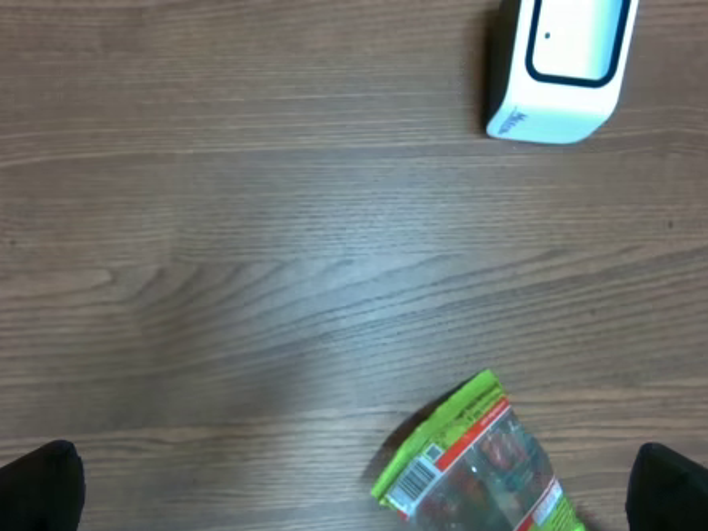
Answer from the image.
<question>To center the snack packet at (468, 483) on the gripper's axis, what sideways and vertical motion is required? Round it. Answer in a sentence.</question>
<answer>The in-plane displacement from the gripper axis to the snack packet at (468, 483) amounts to 8 centimeters to the right and 21 centimeters down.</answer>
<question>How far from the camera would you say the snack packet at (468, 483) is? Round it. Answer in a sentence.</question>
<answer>The scene depth at the snack packet at (468, 483) is 36 centimeters.</answer>
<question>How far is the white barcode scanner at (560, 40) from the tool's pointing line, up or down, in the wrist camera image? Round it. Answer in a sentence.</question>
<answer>Looking through the wrist camera, the vertical separation between the gripper's forward line and the white barcode scanner at (560, 40) is 7 centimeters up.</answer>
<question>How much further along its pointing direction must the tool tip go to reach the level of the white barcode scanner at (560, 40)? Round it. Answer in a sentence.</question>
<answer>The axial distance from the jaws to the white barcode scanner at (560, 40) is 35 centimeters.</answer>
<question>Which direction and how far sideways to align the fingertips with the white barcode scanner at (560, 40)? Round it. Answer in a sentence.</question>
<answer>The side-to-side move that centers the gripper on the white barcode scanner at (560, 40) is 15 centimeters to the right.</answer>
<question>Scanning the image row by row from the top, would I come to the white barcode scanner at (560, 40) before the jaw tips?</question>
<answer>Yes.</answer>
